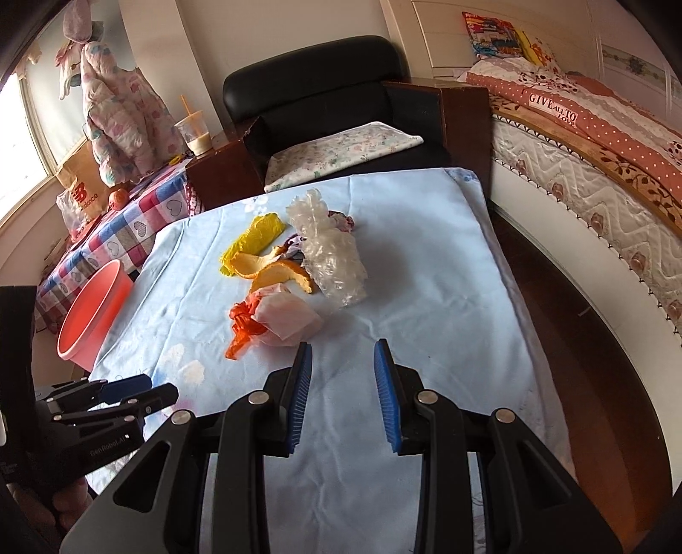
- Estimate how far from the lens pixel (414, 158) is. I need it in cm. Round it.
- 68 centimeters
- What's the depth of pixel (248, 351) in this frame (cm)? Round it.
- 21 centimeters
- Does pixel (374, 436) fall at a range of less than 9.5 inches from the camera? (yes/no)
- Yes
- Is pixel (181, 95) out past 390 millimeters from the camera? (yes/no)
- Yes
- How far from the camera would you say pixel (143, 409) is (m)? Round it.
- 0.13 meters
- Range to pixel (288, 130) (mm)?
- 944 millimeters
